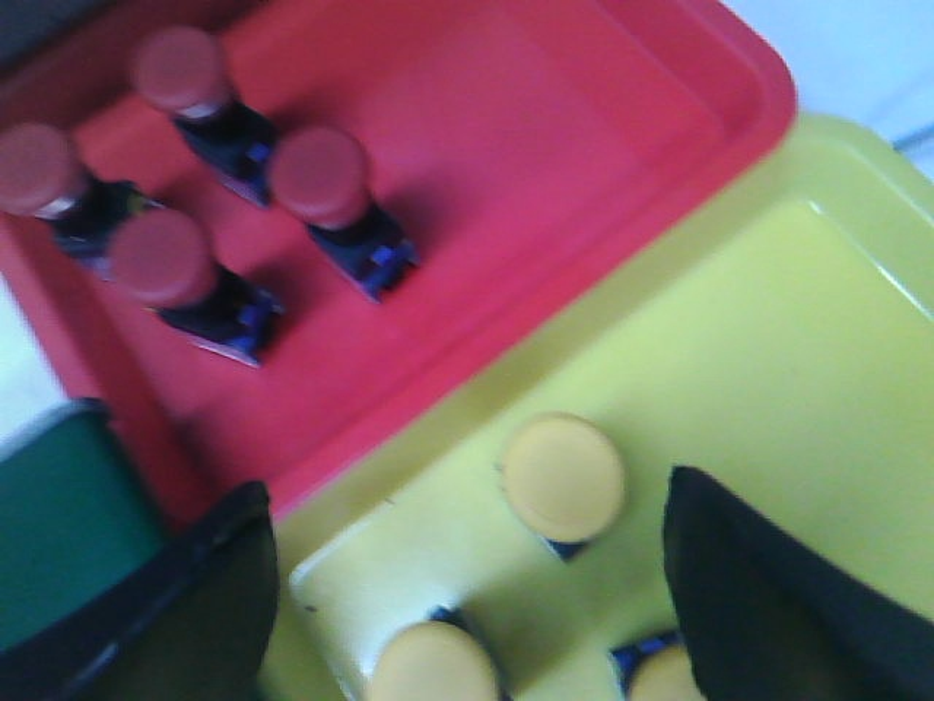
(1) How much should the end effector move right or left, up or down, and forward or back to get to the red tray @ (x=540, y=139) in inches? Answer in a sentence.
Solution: To touch the red tray @ (x=540, y=139), the robot must shift its gripper 1.3 inches to the right, 1.4 inches up and 10.3 inches forward.
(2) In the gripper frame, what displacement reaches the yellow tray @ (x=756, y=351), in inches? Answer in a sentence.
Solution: In the end effector's own frame, reaching the yellow tray @ (x=756, y=351) takes a move of 4.7 inches to the right, 1.7 inches down and 7.3 inches forward.
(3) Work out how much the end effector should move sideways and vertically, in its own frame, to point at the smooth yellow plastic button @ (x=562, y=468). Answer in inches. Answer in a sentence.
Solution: To center the smooth yellow plastic button @ (x=562, y=468) on the tool axis, the gripper moves 1.1 inches to the right and 1.8 inches down.
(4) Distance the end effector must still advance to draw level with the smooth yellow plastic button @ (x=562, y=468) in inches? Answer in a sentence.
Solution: The fingertips would draw level with the smooth yellow plastic button @ (x=562, y=468) after a forward move of 3.7 inches.
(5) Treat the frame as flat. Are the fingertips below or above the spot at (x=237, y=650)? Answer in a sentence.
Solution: In the frame, the fingertips are above the spot at (x=237, y=650).
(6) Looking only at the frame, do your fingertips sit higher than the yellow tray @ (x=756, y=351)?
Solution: No.
